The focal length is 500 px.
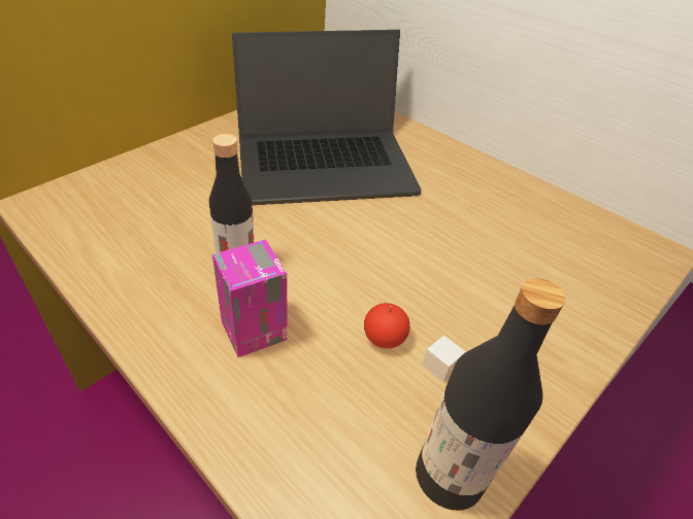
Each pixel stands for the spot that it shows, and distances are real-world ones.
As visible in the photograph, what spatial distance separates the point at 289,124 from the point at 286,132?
0.019 meters

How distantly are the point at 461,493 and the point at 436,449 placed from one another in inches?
2.35

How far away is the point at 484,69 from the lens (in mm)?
1014

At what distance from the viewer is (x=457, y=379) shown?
0.445 m

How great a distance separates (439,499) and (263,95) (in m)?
0.808

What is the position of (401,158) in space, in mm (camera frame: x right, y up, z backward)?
(111, 208, -1041)

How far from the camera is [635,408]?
1392mm

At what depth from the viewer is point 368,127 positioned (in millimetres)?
1100

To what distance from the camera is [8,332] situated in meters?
1.375

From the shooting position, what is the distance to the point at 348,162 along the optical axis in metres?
1.014

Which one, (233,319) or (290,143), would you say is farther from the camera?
(290,143)

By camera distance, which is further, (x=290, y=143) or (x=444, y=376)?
(x=290, y=143)

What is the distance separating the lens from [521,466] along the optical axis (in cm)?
59.5

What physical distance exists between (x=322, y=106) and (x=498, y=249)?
1.546 feet

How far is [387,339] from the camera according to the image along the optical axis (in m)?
0.665

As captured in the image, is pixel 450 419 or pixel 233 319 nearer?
pixel 450 419

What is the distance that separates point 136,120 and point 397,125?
22.43 inches

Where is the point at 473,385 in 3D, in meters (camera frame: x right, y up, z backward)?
(0.105, -0.105, -0.429)

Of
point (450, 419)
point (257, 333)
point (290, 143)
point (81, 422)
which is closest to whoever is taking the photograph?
point (450, 419)

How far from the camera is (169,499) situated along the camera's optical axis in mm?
1096

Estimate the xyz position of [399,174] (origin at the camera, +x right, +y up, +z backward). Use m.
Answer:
(0.102, 0.167, -0.996)

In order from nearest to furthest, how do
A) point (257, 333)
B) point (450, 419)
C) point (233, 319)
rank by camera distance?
point (450, 419)
point (233, 319)
point (257, 333)

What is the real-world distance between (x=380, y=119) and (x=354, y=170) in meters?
0.173
